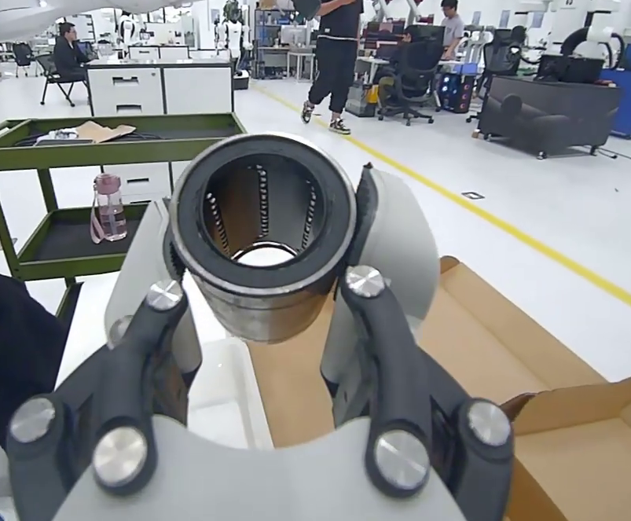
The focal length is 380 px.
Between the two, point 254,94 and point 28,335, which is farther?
point 254,94

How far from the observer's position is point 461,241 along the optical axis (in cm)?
201.8

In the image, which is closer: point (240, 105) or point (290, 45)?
point (240, 105)

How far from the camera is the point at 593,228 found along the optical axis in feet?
7.273

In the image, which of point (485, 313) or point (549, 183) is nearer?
point (485, 313)

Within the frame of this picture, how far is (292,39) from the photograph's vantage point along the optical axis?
562.4 centimetres

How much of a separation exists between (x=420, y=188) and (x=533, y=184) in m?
0.874

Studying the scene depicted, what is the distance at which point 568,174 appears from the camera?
2936 mm

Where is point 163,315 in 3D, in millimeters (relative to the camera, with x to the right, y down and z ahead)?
(-34, 12, 83)

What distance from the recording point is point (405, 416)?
0.071 meters

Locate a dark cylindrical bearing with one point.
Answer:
(258, 306)

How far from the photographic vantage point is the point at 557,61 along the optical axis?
10.010ft

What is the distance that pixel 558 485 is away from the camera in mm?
379

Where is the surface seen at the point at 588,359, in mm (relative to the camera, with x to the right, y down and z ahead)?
(932, 338, 1387)

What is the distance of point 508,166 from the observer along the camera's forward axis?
3028mm

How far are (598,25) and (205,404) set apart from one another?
3.942 metres

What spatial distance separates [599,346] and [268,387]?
143.6 cm

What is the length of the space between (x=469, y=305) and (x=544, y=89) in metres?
3.216
